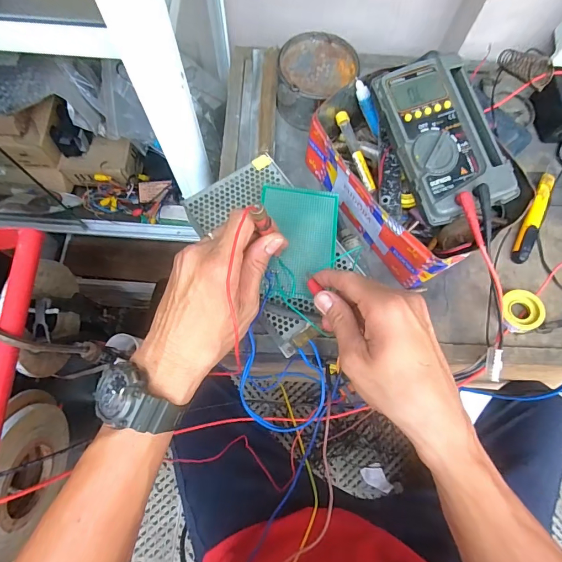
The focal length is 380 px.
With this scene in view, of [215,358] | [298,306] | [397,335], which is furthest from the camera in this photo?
[298,306]

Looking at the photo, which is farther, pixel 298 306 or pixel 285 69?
pixel 285 69

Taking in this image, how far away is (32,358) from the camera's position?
47.3 cm

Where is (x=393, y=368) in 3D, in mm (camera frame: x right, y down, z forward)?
(80, 62, 270)

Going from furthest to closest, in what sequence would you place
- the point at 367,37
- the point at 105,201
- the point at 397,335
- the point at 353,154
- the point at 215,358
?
1. the point at 105,201
2. the point at 367,37
3. the point at 353,154
4. the point at 215,358
5. the point at 397,335

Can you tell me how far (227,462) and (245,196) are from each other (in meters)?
0.41

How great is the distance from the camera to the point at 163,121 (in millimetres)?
405

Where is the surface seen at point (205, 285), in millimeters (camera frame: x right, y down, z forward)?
(-57, 4, 285)

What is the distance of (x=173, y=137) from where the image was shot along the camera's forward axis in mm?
428

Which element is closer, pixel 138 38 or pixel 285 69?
pixel 138 38

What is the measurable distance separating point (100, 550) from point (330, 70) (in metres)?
0.54

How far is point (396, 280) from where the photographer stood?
0.45 meters

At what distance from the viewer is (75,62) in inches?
23.80

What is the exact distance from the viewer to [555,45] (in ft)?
1.72

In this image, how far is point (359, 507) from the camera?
55.3cm

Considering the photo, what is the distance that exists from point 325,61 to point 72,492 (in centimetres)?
52.9

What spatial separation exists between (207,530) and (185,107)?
21.36 inches

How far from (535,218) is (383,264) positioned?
0.660ft

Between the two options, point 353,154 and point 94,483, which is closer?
point 94,483

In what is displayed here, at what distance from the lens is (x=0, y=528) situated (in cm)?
39.3

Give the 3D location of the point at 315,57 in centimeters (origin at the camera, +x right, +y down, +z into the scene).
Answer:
(4.4, -28.7, 48.8)

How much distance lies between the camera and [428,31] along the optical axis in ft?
2.01

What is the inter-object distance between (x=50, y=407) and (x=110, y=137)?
50.9 cm
